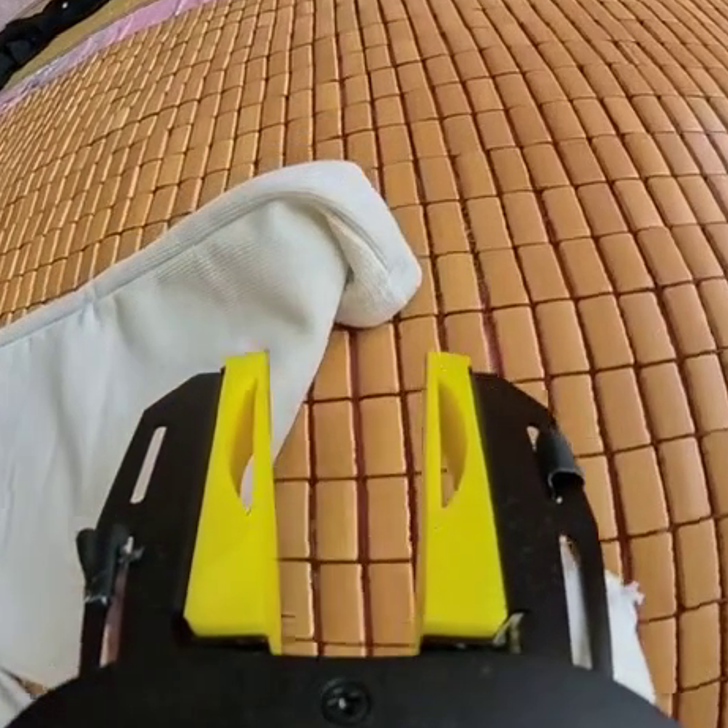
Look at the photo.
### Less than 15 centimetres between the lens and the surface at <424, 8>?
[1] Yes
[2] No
[2] No

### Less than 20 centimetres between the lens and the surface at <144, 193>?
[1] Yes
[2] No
[2] No

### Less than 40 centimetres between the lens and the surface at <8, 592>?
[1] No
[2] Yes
[2] Yes

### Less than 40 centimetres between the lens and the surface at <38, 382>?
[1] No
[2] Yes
[2] Yes

